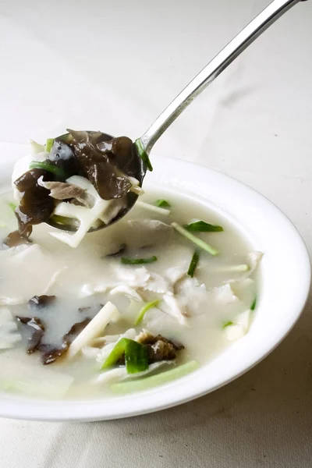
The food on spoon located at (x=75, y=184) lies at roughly 0.55 m from the camera.
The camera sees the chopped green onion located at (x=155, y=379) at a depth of 0.47 m.
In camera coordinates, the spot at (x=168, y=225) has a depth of 0.60 m.
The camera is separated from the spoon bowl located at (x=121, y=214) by 0.57 m.
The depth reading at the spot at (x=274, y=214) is 0.56 m.
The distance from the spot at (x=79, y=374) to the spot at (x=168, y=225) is 0.16 m.
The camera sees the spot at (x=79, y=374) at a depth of 0.48 m.
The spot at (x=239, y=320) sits 0.51 m from the camera.
